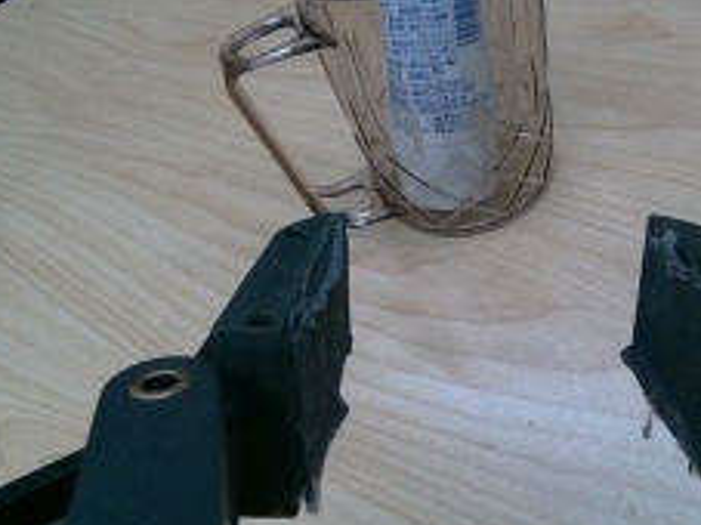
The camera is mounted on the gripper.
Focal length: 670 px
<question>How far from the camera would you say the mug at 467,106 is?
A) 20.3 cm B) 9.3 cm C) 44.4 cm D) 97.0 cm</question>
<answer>A</answer>
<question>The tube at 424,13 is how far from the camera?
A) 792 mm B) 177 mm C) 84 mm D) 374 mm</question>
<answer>B</answer>
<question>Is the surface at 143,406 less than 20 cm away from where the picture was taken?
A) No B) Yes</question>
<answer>B</answer>
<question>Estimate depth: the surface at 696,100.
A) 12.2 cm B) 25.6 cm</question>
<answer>B</answer>
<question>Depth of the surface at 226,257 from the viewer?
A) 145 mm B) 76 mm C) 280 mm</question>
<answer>C</answer>
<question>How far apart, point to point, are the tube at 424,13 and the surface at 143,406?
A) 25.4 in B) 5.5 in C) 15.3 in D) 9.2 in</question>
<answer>B</answer>
